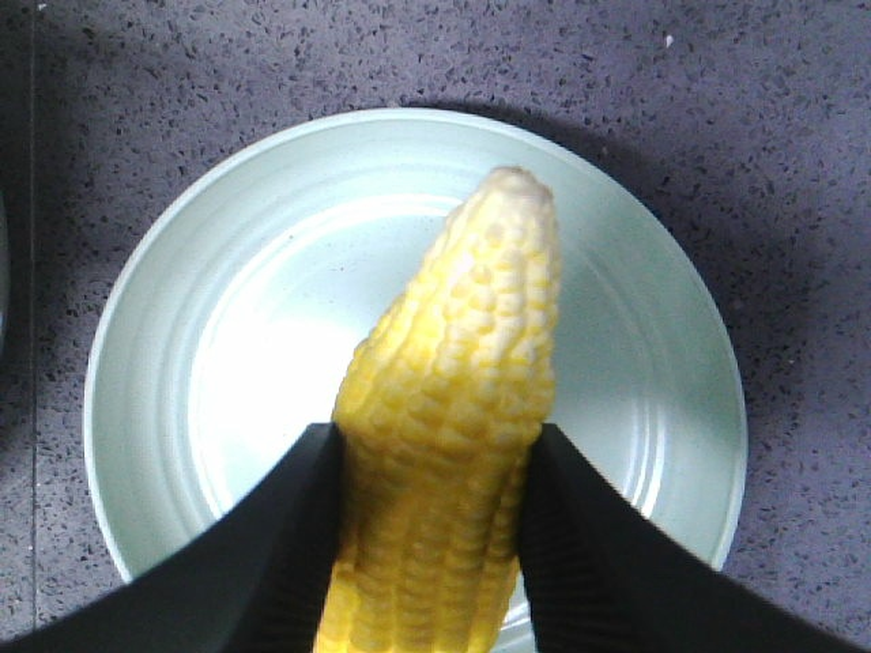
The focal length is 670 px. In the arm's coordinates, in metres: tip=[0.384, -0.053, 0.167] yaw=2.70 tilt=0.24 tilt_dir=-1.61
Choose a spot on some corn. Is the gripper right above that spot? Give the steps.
Corn: at (445, 400)
Spot straight below the gripper: (435, 474)
Gap right in the image ≈ 0.002 m
Gap up in the image ≈ 0.017 m
Image right, in the arm's axes = (cos(yaw), sin(yaw)) = (cos(2.70), sin(2.70)) = (-0.904, 0.427)
Image up, in the arm's axes = (-sin(yaw), cos(yaw)) = (-0.427, -0.904)
Move = gap right * image right + gap up * image up = 0.002 * (-0.904, 0.427) + 0.017 * (-0.427, -0.904) = (-0.009, -0.015) m
Target = tip + move = (0.384, -0.053) + (-0.009, -0.015) = (0.375, -0.068) m
Distance to move = sqrt((-0.009)^2 + (-0.015)^2) = 0.017 m
Lined up (within 0.02 m)? 0.017 < 0.02, so yes
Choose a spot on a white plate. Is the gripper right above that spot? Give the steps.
White plate: at (242, 302)
Spot straight below the gripper: (435, 474)
Gap right in the image ≈ -0.071 m
Gap up in the image ≈ 0.015 m
Image right, in the arm's axes = (cos(yaw), sin(yaw)) = (cos(2.70), sin(2.70)) = (-0.904, 0.427)
Image up, in the arm's axes = (-sin(yaw), cos(yaw)) = (-0.427, -0.904)
Move = gap right * image right + gap up * image up = -0.071 * (-0.904, 0.427) + 0.015 * (-0.427, -0.904) = (0.058, -0.044) m
Target = tip + move = (0.384, -0.053) + (0.058, -0.044) = (0.442, -0.097) m
Distance to move = sqrt(0.058^2 + (-0.044)^2) = 0.073 m
Lined up (within 0.02 m)? 0.073 >= 0.02, so no
